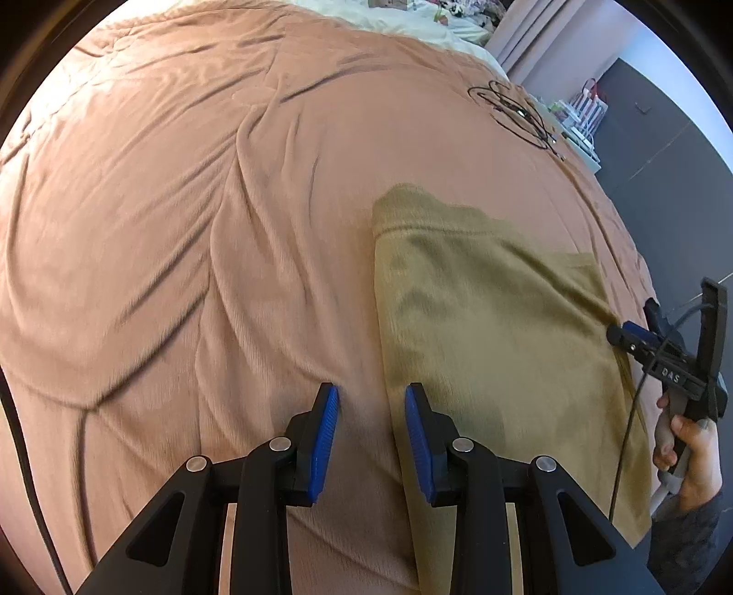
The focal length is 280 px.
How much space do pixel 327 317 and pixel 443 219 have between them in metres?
0.094

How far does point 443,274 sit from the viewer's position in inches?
6.11

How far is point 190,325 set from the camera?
116 millimetres

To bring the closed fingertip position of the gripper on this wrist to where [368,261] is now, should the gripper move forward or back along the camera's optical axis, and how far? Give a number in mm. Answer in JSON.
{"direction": "forward", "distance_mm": 29}

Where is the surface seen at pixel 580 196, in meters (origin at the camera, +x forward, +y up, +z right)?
(0.358, 0.210, 0.375)

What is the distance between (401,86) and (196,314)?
1.267 ft

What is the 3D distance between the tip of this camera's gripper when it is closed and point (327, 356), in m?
0.024

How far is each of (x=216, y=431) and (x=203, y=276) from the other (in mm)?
76

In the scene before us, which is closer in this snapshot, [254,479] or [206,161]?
[254,479]

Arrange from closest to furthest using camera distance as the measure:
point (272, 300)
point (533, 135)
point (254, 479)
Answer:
point (254, 479) < point (272, 300) < point (533, 135)

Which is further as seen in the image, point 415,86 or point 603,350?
point 415,86

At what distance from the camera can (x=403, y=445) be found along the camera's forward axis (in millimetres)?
119

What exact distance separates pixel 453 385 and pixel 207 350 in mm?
118

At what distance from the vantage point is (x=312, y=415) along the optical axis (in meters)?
0.093

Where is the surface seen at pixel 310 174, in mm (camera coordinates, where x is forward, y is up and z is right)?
(169, 94, -38)

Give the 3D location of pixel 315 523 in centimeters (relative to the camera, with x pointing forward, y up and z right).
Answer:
(9.9, -9.3, -2.3)

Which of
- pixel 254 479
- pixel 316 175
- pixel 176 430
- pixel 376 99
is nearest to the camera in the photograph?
pixel 254 479

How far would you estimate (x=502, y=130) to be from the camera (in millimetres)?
338

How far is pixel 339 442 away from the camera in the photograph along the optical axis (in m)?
0.118

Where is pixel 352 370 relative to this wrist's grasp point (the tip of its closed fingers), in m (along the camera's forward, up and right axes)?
(0.002, 0.008, -0.007)

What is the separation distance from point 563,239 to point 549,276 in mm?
112

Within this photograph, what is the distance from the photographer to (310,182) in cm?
16.6

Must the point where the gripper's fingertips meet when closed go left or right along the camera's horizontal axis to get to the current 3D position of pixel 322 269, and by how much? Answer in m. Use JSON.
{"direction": "left", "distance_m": 0.024}

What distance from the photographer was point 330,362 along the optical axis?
0.131 m

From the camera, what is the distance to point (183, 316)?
0.115 metres

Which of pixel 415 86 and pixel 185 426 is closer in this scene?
pixel 185 426

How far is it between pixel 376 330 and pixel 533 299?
0.393 feet
